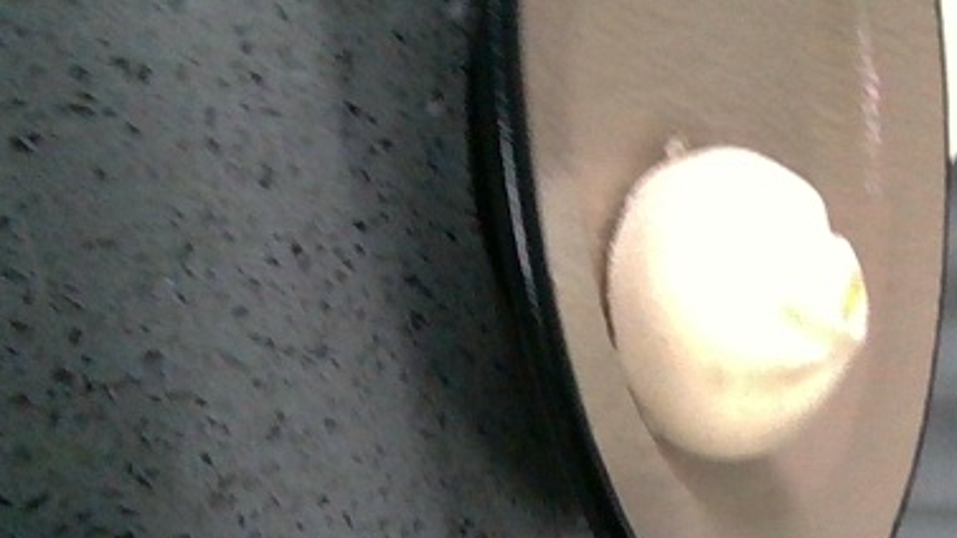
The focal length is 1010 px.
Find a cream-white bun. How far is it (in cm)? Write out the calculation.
Pixel: (734, 282)
Endpoints: (737, 148), (737, 458)
Span in the image = 458 - 148 = 310 px
Actual span ~ 5.6 cm
Distance = focal length * actual span / span in the image = 1010 * 5.6 / 310 = 18.2 cm
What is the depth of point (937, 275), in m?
0.30
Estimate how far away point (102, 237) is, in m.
0.12
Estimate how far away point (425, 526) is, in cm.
17.7
